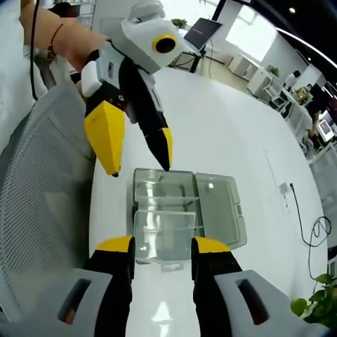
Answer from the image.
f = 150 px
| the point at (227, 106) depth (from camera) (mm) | 594 |
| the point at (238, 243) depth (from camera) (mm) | 263 |
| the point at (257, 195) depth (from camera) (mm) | 383 |
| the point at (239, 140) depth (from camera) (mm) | 482 |
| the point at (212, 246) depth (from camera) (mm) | 88 |
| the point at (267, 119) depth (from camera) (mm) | 707 |
